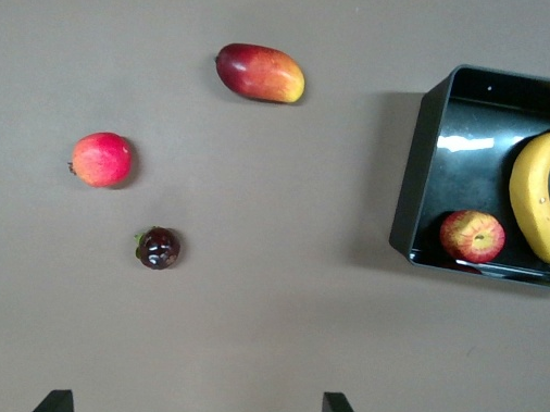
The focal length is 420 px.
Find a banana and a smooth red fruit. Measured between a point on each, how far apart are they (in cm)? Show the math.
Banana: pixel (528, 187), depth ≈ 56.3 cm
Smooth red fruit: pixel (101, 162), depth ≈ 55.6 cm
Difference across the image ≈ 57.4 cm
Depth difference = 56.3 − 55.6 = 0.7 cm
Distance = √(difference across the image² + depth difference²) = √(57.4² + 0.7²) = 57.4 cm
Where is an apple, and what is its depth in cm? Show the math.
Pixel: (473, 236)
Edge pixels: (472, 210), (472, 262)
Apparent size = 262 − 210 = 52 px
Real size ≈ 6.9 cm
Depth = focal length × real size / apparent size = 420 × 6.9 / 52 = 55.7 cm
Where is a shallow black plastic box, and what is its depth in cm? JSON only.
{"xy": [483, 113], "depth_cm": 58.6}
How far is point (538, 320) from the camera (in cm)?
63.2
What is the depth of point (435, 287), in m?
0.63
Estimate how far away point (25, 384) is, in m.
0.69
